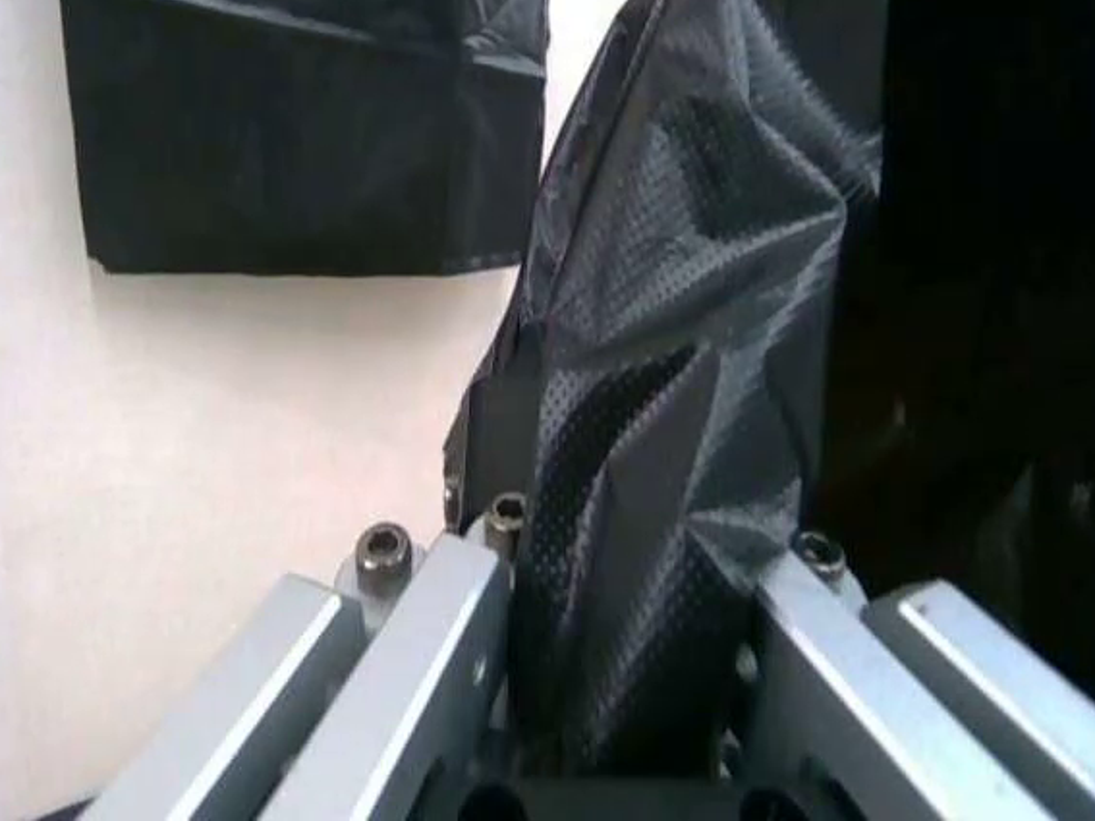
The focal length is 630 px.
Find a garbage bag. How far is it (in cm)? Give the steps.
Location: (304, 72)
Edge pixels: (70, 84), (543, 84)
Span in the image = 543 - 70 = 473 px
Physical span ≈ 30.3 cm
Distance = focal length · physical span / span in the image = 630 · 30.3 / 473 = 40.4 cm
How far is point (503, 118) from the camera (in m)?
0.46
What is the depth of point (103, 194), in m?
0.36
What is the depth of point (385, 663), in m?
0.07
